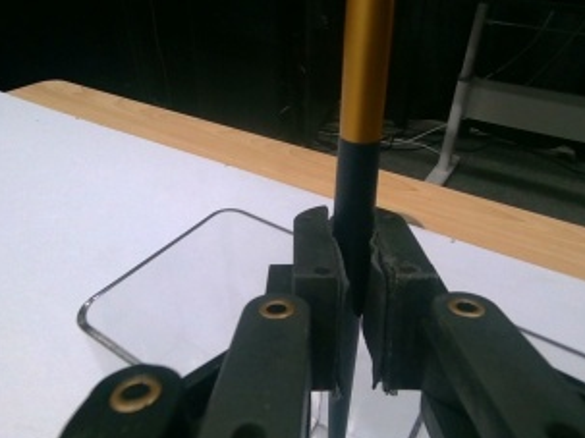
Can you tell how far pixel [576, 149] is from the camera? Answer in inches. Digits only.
68.6
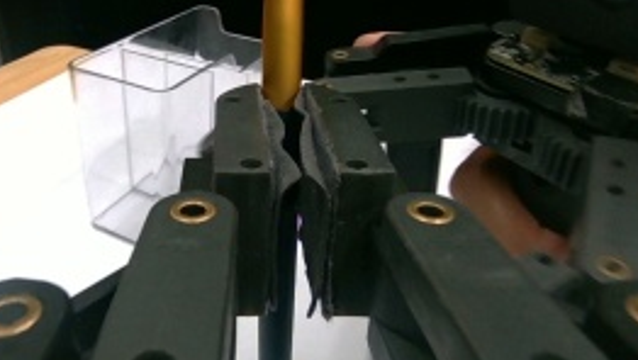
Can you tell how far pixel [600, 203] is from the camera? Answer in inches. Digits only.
4.7
